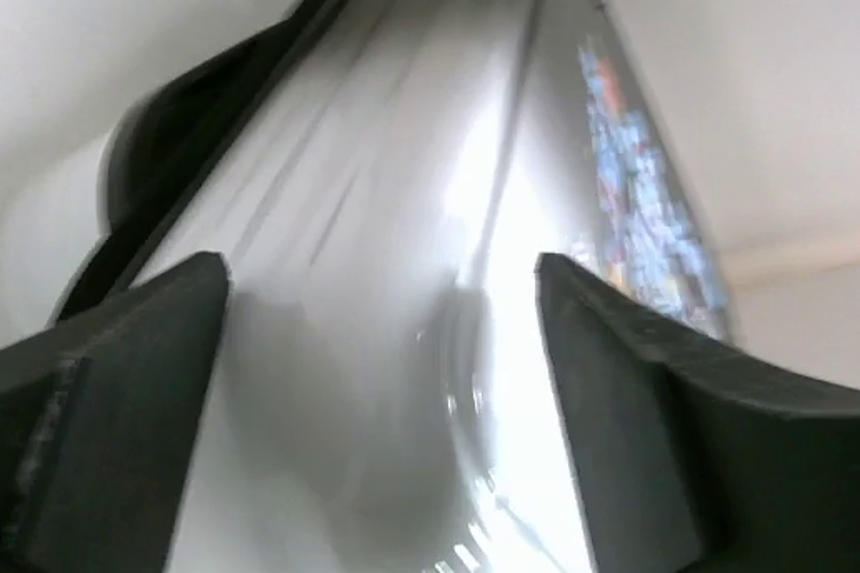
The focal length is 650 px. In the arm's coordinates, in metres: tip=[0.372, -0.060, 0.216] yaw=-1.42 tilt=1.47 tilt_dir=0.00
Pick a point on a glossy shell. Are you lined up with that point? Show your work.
Glossy shell: at (419, 120)
Spot straight below the gripper: (321, 283)
Offset right in the picture ≈ 0.017 m
Offset up in the picture ≈ 0.050 m
Picture right, in the arm's axes = (cos(yaw), sin(yaw)) = (cos(-1.42), sin(-1.42)) = (0.150, -0.989)
Picture up, in the arm's axes = (-sin(yaw), cos(yaw)) = (0.989, 0.150)
Move = offset right · picture right + offset up · picture up = 0.017 · (0.150, -0.989) + 0.050 · (0.989, 0.150) = (0.052, -0.009) m
Target = tip + move = (0.372, -0.060) + (0.052, -0.009) = (0.424, -0.069) m
Length of the move = √(0.052² + (-0.009)²) = 0.053 m
Lined up (within 0.02 m)? 0.053 ≥ 0.02, so no
